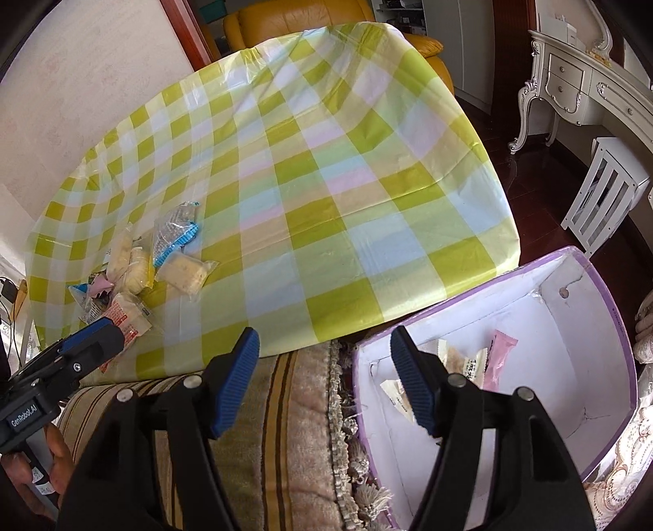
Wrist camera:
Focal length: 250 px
**Question:** how far is it the surface at (400, 443) to the surface at (496, 137)
**Answer:** 66.6 inches

**Question:** From this vantage point, how far off is the surface at (400, 253)?
**Answer:** 8.5 inches

**Question:** What's the distance from my viewpoint to the surface at (496, 137)?
**Answer:** 45.3 inches

**Question:** what is distance of the surface at (118, 302) to the camera
**Answer:** 7.9 inches

**Question:** Could you work out the distance between the surface at (118, 302) and the surface at (398, 177)?
**Answer:** 13.3 inches

**Question:** between the surface at (398, 177) and the surface at (524, 226) which is further from camera
**Answer:** the surface at (524, 226)

